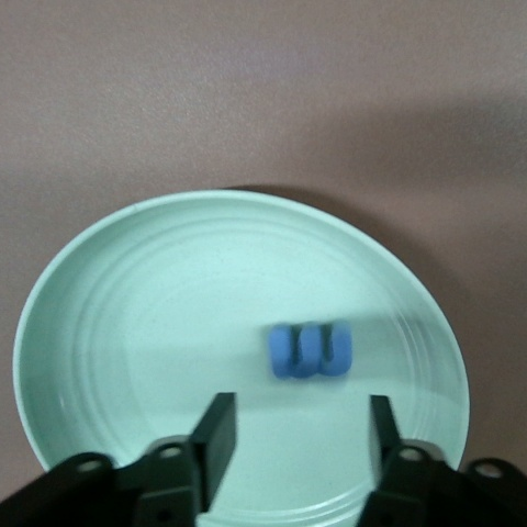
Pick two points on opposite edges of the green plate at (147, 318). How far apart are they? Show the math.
Real size ≈ 18.9 cm
Opposite edges: (14, 357), (461, 357)
Apparent size = 461 - 14 = 447 px
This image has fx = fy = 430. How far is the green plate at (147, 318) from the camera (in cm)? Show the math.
Depth = focal length * real size / apparent size = 430 * 18.9 / 447 = 18.2 cm
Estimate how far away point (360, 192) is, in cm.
18.1
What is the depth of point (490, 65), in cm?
16.4
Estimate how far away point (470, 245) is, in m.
0.185
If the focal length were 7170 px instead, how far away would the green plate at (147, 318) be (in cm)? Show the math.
Depth = focal length * real size / apparent size = 7170 * 18.9 / 447 = 303.2 cm
